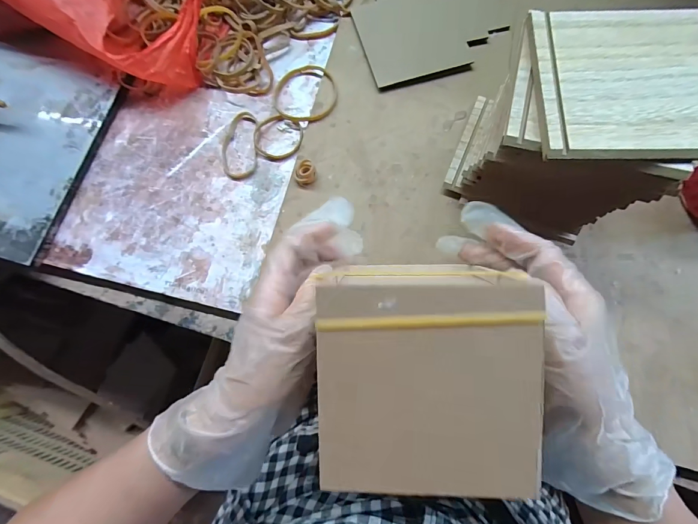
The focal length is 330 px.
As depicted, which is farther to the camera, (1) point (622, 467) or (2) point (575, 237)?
(2) point (575, 237)

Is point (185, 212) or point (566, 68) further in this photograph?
point (185, 212)

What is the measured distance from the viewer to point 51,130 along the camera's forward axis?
1.141ft

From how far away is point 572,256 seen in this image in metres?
0.305

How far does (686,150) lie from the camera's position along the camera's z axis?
0.633 ft

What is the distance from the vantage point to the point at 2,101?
333 mm

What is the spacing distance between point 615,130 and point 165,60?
0.386m

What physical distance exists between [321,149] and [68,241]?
0.867ft

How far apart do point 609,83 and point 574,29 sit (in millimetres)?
45

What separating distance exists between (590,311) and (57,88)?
522 mm

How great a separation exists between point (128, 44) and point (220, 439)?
1.367 feet

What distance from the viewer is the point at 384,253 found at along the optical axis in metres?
0.311

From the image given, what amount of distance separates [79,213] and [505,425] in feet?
1.340

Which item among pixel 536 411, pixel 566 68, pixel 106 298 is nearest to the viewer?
pixel 536 411

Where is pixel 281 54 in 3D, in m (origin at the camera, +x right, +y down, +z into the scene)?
(-0.075, -0.231, 0.371)

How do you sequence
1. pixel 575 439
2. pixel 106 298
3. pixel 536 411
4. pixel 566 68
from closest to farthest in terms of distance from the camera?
pixel 536 411, pixel 575 439, pixel 566 68, pixel 106 298

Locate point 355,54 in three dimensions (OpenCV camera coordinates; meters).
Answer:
(0.007, -0.223, 0.360)

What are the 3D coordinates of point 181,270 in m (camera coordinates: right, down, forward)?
(-0.158, 0.008, 0.316)

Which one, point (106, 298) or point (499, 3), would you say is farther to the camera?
point (499, 3)

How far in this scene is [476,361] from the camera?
172 mm

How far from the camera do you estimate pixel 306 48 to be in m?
0.371

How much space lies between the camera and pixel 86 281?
0.327 meters

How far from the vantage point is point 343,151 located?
33.6cm
